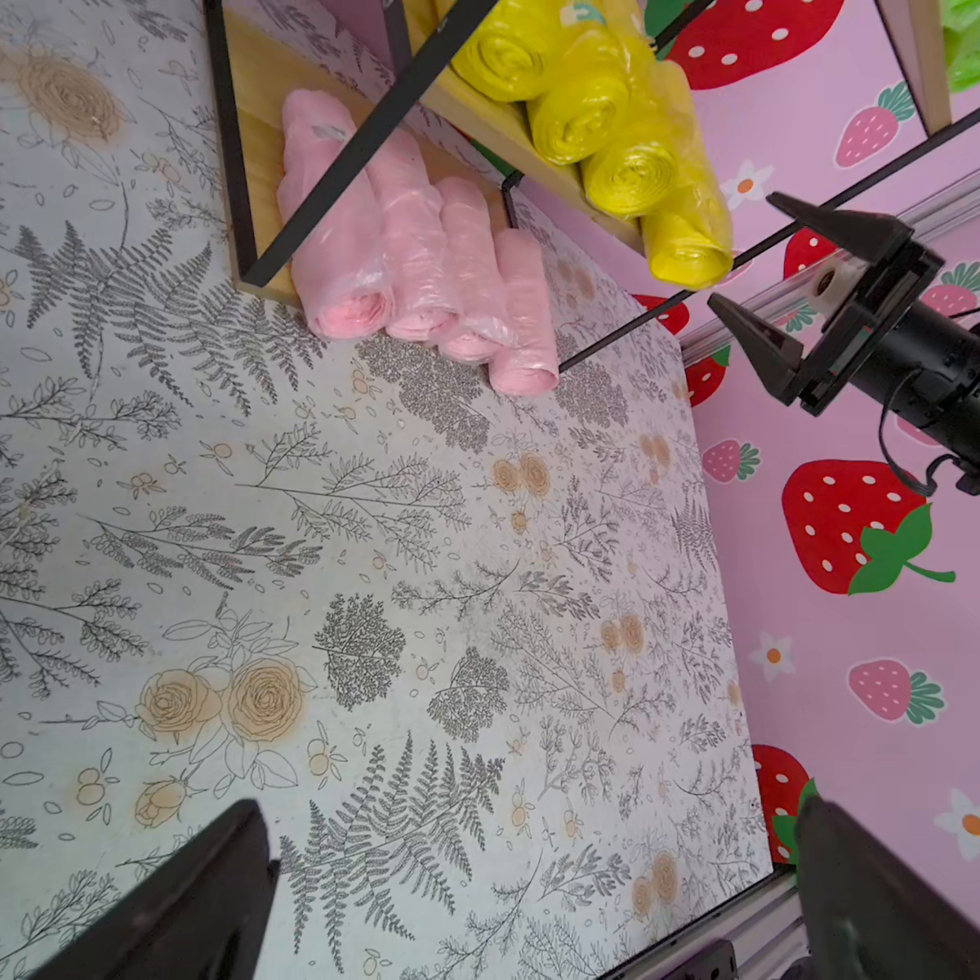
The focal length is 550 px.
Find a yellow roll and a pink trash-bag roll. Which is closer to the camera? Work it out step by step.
Yellow roll: at (576, 113), depth ≈ 26.4 cm
Pink trash-bag roll: at (522, 369), depth ≈ 45.5 cm
Comparison: 26.4 < 45.5
Closer: yellow roll
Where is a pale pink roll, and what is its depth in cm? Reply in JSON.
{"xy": [467, 222], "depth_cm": 42.8}
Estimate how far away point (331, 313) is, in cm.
33.6
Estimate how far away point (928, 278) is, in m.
0.295
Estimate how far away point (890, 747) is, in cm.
62.8
